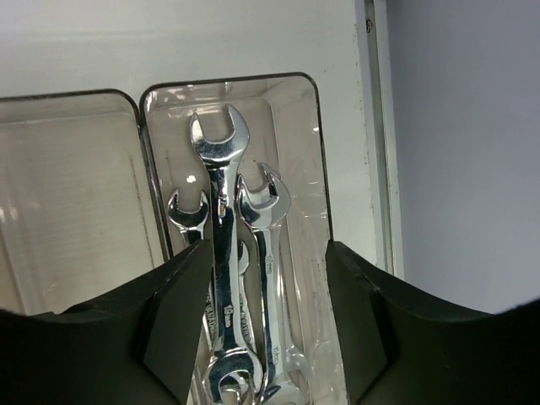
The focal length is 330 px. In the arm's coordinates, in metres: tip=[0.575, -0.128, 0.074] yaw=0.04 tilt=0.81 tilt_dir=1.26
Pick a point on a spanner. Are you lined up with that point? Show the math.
Spanner: at (233, 359)
Going straight down, the gripper lands at: (236, 226)
Offset right in the image: about -0.003 m
Offset up in the image: about -0.086 m
Image right, in the arm's axes = (cos(yaw), sin(yaw)) = (cos(0.04), sin(0.04)) = (0.999, 0.040)
Image up, in the arm's axes = (-sin(yaw), cos(yaw)) = (-0.040, 0.999)
Move = offset right * image right + offset up * image up = -0.003 * (0.999, 0.040) + (-0.086) * (-0.040, 0.999) = (0.000, -0.086) m
New position = tip + move = (0.575, -0.128) + (0.000, -0.086) = (0.575, -0.214) m
Distance to move = sqrt(0.000^2 + (-0.086)^2) = 0.086 m
Lined up (within 0.02 m)? 0.086 >= 0.02, so no
